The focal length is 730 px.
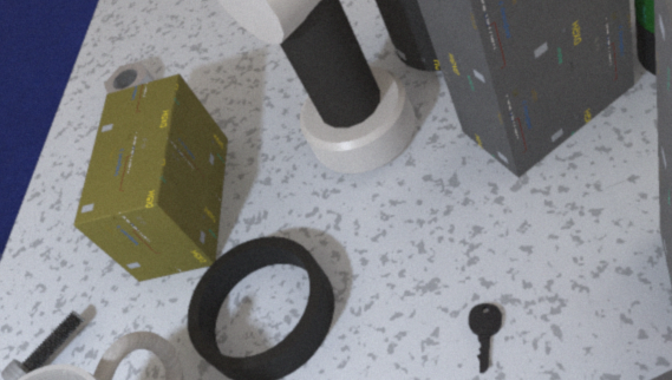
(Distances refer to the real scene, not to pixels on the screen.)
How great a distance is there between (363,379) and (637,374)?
153mm

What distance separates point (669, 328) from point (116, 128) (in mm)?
379

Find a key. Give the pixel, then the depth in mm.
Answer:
[484,329], 420 mm

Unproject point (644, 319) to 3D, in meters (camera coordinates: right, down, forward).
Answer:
(0.169, 0.071, 0.394)

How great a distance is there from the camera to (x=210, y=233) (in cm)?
52.6

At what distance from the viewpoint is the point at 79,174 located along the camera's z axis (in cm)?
63.4

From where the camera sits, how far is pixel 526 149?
0.459m

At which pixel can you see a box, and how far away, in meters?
(155,181), 0.476 meters

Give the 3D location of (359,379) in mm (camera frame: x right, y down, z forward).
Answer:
(14, 111, 435)

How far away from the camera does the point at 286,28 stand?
412 mm

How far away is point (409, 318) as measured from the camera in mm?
446

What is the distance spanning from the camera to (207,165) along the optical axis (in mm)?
545

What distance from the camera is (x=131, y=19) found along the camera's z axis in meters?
0.749

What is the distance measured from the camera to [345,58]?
0.463m
